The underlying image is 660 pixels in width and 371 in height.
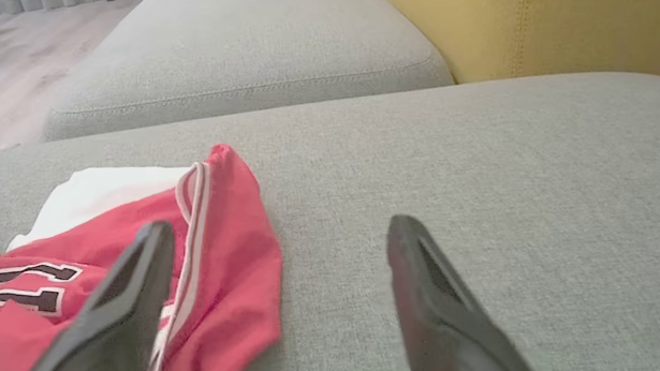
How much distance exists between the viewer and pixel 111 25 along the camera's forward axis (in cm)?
277.4

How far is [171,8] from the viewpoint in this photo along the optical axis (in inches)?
39.89

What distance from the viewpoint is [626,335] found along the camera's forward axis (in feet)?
0.742

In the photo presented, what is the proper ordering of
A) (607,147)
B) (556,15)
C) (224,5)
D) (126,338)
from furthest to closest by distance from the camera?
(224,5) → (556,15) → (607,147) → (126,338)

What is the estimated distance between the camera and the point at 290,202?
12.44 inches

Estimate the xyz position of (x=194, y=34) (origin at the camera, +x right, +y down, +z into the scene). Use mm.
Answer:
(-205, -229, 788)

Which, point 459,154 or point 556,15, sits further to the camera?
point 556,15

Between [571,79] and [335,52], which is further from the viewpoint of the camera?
[335,52]

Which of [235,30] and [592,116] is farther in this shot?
[235,30]

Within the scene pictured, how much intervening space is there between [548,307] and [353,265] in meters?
0.088

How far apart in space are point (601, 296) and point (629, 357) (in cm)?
3.3

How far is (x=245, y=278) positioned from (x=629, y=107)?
33.9 centimetres

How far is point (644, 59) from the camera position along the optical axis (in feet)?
2.056

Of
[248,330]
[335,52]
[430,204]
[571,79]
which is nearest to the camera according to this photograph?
[248,330]

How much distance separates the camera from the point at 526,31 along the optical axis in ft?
2.037

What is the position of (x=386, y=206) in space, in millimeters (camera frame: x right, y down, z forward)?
(32, 12, 308)

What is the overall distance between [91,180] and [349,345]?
195 mm

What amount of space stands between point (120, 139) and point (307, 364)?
0.939ft

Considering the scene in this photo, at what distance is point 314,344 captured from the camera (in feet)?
0.739

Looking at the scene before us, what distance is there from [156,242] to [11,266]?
0.644 ft

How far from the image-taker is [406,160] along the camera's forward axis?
354mm

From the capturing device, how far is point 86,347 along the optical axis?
0.246ft

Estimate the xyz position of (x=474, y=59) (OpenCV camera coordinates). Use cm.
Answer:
(18.1, -16.0, 69.6)
